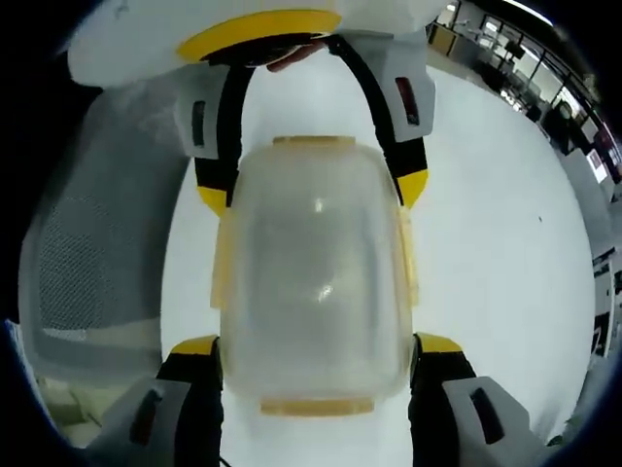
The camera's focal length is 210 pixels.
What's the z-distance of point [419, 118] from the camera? 0.07m, roughly.
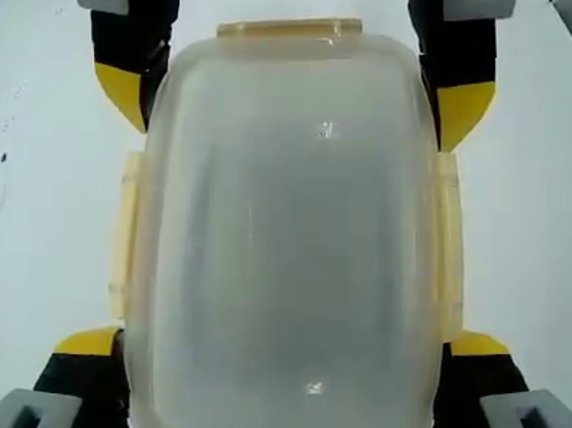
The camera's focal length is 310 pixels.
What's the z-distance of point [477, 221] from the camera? 0.15m, roughly.
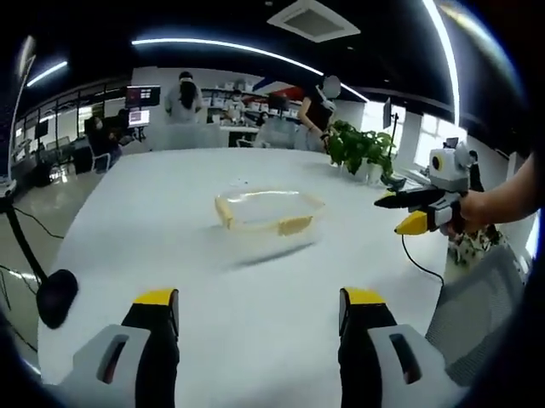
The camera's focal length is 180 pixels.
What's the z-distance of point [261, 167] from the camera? 0.76m, roughly.
